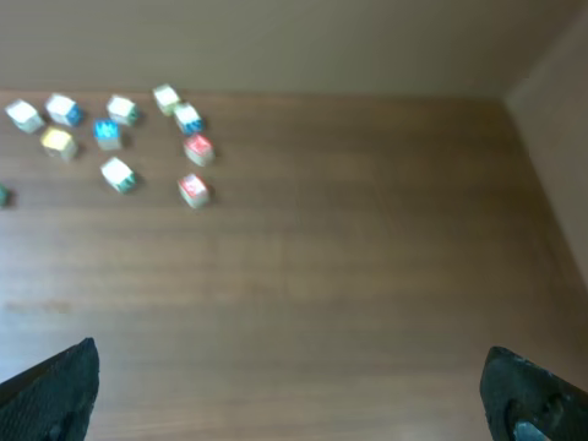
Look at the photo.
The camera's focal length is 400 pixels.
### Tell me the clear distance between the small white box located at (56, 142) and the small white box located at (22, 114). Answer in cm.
1.0

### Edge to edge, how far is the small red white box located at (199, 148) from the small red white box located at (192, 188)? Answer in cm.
2.9

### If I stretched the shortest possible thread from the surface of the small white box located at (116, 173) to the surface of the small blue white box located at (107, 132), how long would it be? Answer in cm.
2.2

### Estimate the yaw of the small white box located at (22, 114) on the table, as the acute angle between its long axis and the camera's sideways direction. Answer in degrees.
40

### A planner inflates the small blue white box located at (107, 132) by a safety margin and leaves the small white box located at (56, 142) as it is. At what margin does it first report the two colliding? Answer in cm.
3.1

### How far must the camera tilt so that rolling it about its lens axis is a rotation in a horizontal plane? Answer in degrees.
29

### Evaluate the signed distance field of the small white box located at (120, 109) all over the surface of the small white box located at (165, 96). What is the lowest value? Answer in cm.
3.5

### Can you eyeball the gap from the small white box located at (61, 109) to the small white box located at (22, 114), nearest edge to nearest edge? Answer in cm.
1.4

